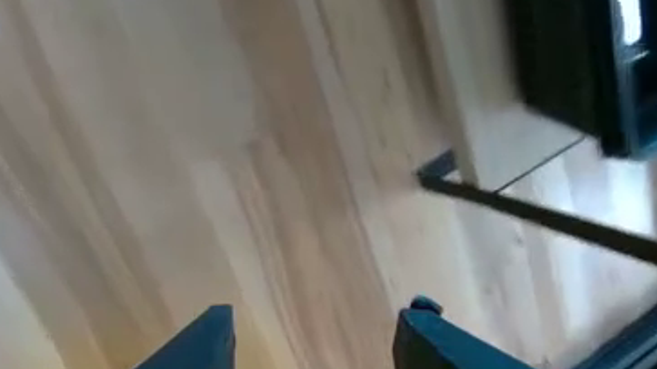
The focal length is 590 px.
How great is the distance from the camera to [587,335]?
1.476 ft

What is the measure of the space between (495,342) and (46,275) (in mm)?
288

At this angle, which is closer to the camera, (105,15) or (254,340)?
(105,15)

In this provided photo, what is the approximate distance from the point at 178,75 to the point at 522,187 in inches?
8.95

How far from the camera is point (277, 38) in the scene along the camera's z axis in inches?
10.86

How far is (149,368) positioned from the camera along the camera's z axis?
0.074 metres

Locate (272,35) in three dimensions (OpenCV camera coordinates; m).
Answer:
(-0.027, -0.068, 0.274)

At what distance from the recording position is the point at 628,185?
436 millimetres

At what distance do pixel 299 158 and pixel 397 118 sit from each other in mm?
61

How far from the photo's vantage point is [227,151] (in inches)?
10.74

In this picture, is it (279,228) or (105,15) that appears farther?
(279,228)

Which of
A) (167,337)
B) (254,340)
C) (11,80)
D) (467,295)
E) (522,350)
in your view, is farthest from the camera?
(522,350)

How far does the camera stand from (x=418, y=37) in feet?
1.042

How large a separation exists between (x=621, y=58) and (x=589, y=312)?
257 millimetres

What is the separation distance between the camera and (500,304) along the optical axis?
1.291 ft

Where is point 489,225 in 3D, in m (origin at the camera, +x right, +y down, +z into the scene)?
(0.097, 0.026, 0.373)

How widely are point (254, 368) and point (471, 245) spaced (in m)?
0.153

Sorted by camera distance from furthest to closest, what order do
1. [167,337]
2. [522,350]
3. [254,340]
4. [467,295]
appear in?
[522,350] > [467,295] > [254,340] > [167,337]

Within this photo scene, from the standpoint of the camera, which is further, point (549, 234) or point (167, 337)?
point (549, 234)

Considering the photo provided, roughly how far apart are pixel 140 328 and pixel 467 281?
0.671 ft

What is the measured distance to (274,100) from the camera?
281 mm

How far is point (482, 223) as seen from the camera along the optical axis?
1.212 feet

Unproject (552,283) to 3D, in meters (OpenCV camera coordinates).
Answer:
(0.152, 0.068, 0.417)
